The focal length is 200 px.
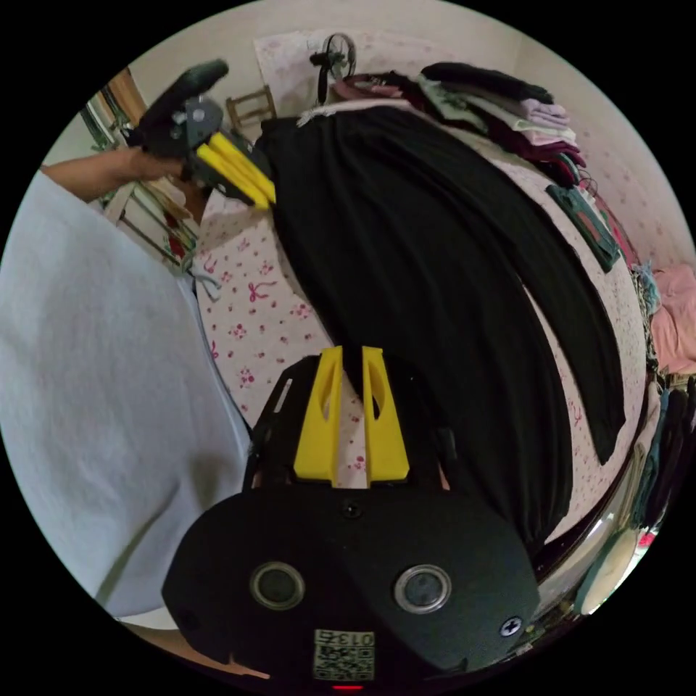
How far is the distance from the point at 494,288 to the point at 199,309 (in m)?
0.33

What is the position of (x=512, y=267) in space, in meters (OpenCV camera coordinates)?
(0.205, -0.106, 0.191)

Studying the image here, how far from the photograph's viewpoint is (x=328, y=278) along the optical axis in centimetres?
18.7

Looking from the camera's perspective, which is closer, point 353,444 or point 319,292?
point 353,444

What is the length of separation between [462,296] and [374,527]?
0.20 m

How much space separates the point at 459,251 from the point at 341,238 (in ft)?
0.43

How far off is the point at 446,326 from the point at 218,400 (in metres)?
0.23

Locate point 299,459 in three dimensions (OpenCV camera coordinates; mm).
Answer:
(-17, 36, 62)

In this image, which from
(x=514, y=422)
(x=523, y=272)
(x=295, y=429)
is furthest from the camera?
(x=523, y=272)

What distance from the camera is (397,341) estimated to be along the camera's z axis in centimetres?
17.3

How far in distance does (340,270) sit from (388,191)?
14.2 cm

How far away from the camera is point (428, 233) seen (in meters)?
0.20

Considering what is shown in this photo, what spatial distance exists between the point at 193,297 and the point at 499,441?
14.23 inches

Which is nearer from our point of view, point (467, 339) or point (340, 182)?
point (467, 339)

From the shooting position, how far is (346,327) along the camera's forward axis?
0.18 m

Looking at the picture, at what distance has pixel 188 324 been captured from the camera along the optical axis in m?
0.17

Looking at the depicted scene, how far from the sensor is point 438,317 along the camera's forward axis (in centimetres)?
17.7

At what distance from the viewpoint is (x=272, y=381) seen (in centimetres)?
17.5

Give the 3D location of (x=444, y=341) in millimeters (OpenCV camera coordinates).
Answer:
(87, -10, 172)

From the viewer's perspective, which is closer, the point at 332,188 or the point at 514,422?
the point at 514,422

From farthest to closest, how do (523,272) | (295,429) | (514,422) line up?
(523,272) → (514,422) → (295,429)

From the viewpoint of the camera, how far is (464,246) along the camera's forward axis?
0.631 ft

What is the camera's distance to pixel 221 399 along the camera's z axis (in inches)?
6.68
